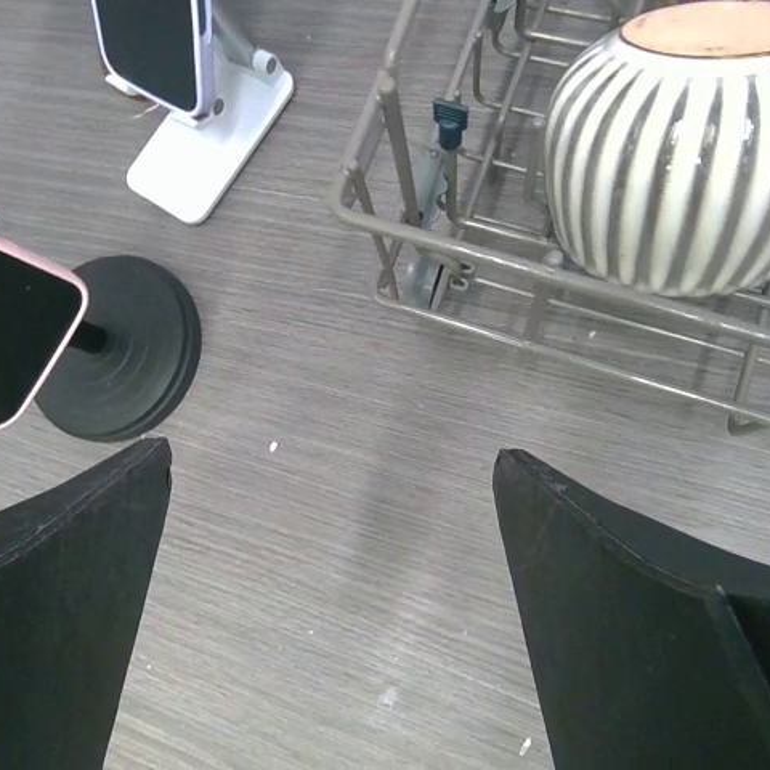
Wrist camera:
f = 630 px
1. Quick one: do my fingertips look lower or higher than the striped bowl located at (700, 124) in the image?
lower
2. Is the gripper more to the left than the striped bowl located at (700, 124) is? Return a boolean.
true
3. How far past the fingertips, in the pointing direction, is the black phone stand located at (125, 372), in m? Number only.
0.149
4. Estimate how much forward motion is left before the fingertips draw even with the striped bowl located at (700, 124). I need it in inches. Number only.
3.6
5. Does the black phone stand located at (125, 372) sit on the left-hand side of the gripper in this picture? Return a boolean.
true
